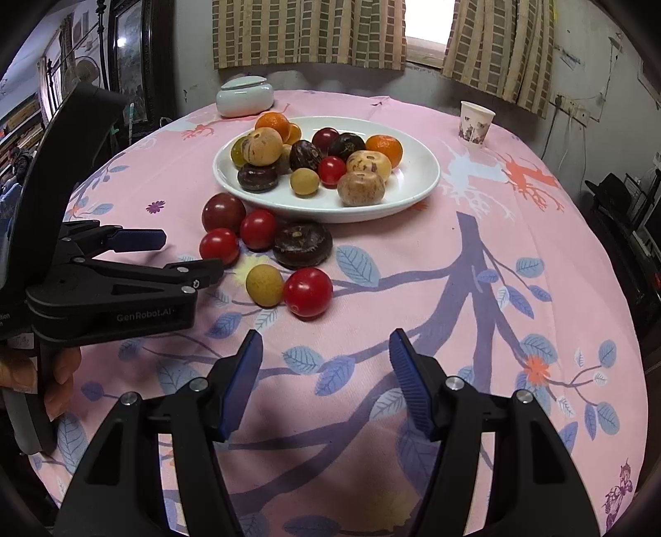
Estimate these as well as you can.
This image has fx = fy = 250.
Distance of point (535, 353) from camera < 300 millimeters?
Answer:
Yes
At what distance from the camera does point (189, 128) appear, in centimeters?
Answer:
43 centimeters
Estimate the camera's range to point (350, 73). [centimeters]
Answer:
87 centimeters
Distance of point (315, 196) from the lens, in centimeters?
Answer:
24 centimeters
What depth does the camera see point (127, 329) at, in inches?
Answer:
3 inches
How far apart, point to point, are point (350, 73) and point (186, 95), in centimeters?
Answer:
102 centimeters
